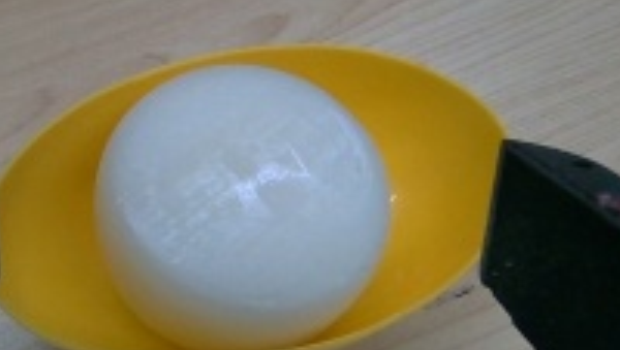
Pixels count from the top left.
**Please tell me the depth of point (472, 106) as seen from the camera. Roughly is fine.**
Approximately 18 centimeters.

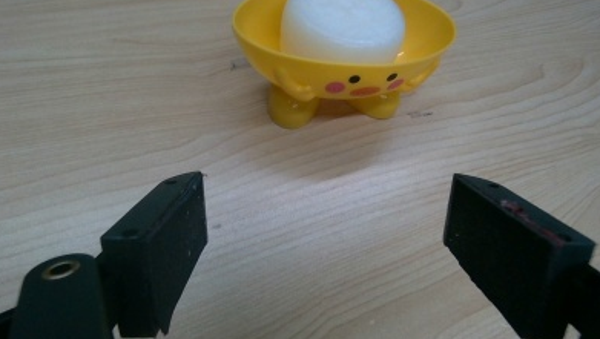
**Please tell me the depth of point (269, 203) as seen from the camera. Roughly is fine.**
Approximately 18 centimeters.

